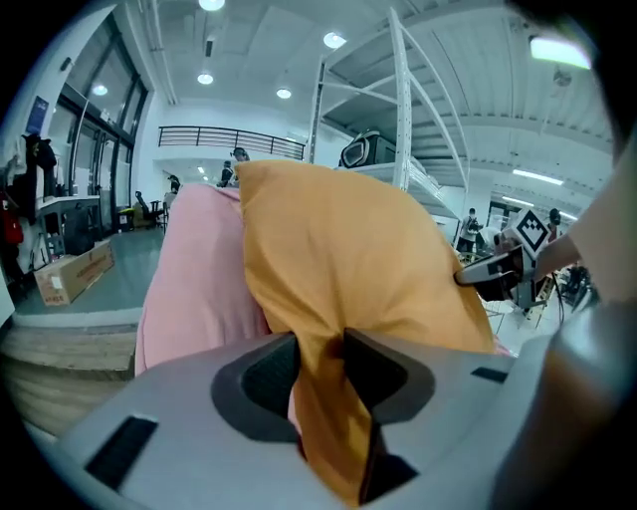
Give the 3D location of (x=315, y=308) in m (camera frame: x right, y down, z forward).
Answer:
(-0.003, 0.033, 0.094)

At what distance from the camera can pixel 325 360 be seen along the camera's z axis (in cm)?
8.9

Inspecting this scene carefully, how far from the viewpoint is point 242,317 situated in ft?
0.482

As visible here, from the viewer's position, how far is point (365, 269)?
0.365ft

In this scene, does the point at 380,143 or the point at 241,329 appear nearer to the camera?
the point at 241,329

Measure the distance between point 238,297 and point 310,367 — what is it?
0.111 meters

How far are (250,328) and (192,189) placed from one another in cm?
22.6

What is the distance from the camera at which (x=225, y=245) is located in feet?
0.558

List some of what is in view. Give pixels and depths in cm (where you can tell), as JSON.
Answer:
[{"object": "white metal rack", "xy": [401, 110]}, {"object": "pink cushion", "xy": [194, 284], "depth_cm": 13.1}, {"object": "orange cushion", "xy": [339, 239]}, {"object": "cardboard box", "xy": [71, 276]}]

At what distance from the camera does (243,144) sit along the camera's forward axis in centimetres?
415.3

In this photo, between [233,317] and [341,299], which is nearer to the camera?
[341,299]

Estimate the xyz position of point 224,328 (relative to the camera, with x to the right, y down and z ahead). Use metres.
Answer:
(-0.099, 0.074, 0.133)

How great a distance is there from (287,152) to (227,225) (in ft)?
20.242

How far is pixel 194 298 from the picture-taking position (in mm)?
125

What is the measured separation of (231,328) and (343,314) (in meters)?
0.122

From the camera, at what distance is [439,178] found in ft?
4.316

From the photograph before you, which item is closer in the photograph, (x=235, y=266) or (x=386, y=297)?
(x=386, y=297)

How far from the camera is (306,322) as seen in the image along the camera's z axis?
0.092m
